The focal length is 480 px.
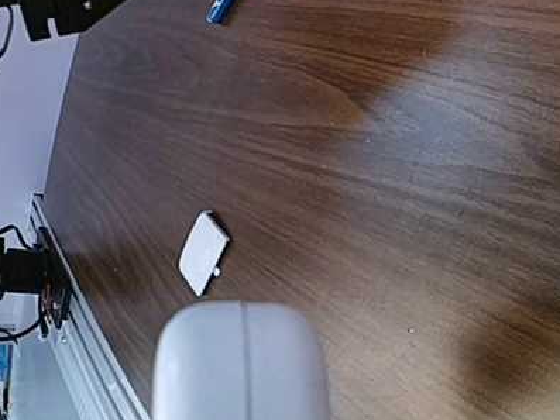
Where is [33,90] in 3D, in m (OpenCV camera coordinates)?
(-0.393, -0.187, 0.677)

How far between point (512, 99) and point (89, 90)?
0.539m

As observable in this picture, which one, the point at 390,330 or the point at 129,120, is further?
the point at 129,120

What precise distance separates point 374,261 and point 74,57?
63.3 centimetres

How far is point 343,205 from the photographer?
22.8 cm

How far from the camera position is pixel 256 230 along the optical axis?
0.278 meters

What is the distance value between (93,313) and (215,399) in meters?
0.467

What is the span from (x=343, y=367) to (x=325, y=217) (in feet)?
0.240

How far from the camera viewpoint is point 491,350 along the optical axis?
0.536 ft

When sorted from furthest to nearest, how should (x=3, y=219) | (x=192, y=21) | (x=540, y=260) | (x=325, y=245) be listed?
(x=3, y=219) > (x=192, y=21) > (x=325, y=245) > (x=540, y=260)

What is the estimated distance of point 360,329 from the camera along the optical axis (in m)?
0.213

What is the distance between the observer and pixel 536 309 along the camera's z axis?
0.498 feet

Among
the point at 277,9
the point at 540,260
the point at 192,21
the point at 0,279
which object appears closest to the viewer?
the point at 540,260

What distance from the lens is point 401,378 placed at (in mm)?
193

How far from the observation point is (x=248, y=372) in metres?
0.069

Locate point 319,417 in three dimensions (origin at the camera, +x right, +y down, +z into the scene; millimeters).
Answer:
(6, 31, 68)

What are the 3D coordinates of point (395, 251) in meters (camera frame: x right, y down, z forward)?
(0.050, 0.018, 0.203)

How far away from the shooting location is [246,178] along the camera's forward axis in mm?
290

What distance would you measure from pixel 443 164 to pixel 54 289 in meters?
0.546

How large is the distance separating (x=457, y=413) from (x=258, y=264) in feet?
0.463

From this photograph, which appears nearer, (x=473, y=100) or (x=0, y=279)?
(x=473, y=100)

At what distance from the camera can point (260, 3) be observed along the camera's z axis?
0.960ft

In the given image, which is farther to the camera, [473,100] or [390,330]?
[390,330]
